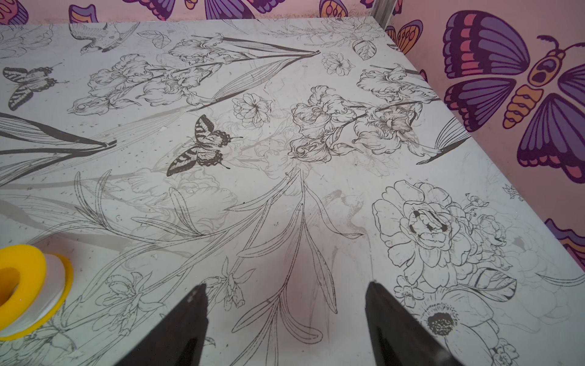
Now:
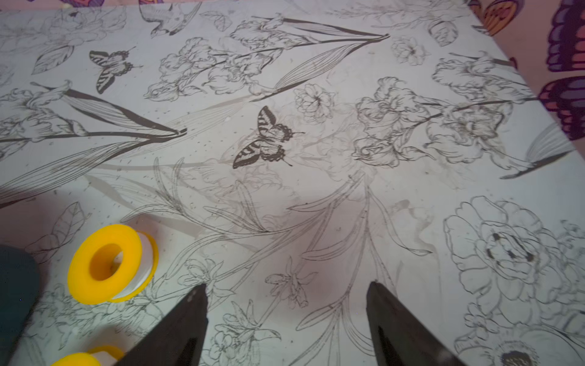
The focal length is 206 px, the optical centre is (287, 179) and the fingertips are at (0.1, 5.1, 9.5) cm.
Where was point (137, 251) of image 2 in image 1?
[40, 273]
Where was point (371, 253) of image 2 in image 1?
[307, 242]
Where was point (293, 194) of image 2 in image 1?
[230, 195]
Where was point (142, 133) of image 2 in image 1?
[62, 148]
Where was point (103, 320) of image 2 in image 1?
out of view
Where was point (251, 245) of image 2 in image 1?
[185, 251]
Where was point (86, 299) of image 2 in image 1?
out of view
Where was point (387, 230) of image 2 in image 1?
[322, 219]
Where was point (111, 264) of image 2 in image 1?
[10, 294]
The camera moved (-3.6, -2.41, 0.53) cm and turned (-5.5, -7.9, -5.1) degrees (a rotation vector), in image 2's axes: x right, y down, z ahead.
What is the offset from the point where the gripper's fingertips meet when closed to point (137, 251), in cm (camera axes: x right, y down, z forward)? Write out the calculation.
Match in image 1: (40, 273)
Lens distortion: small
Without the rotation = (40, 273) rotated by (5.5, 7.9, 5.1) degrees = (100, 222)
Parallax in x = 100 - 137 = -37 px
Pixels from centre = 100 - 287 = -187 px
Depth = (focal length * move right - pixels from centre * move ahead) / parallax = (206 * (-3.6) - (-187) * 0.53) / (-37) = (-741.6 - (-99.11)) / (-37) = -642.49 / (-37) = 17.4 cm
Right of the camera ≈ -12.7 cm
Down from the camera ≈ 5.7 cm
From the fingertips = (right, down, depth) - fingertips = (-12.7, 5.7, 17.4) - (0.1, 5.1, 9.5) = (-12.8, 0.6, 7.9) cm
Between the fingers? no
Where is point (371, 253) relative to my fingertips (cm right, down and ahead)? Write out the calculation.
Match in image 1: (307, 242)
Lens distortion: small
Without the rotation = (307, 242) rotated by (5.5, 7.9, 5.1) degrees = (331, 225)
Parallax in x = 331 - 371 = -40 px
Pixels from centre = 331 - 287 = 44 px
Depth = (focal length * move right - pixels from centre * move ahead) / parallax = (206 * (-3.6) - 44 * 0.53) / (-40) = (-741.6 - 23.32) / (-40) = -764.92 / (-40) = 19.1 cm
Right of the camera ≈ 7.8 cm
Down from the camera ≈ 6.4 cm
From the fingertips = (right, down, depth) - fingertips = (7.8, 6.4, 19.1) - (0.1, 5.1, 9.5) = (7.7, 1.3, 9.6) cm
Between the fingers? no
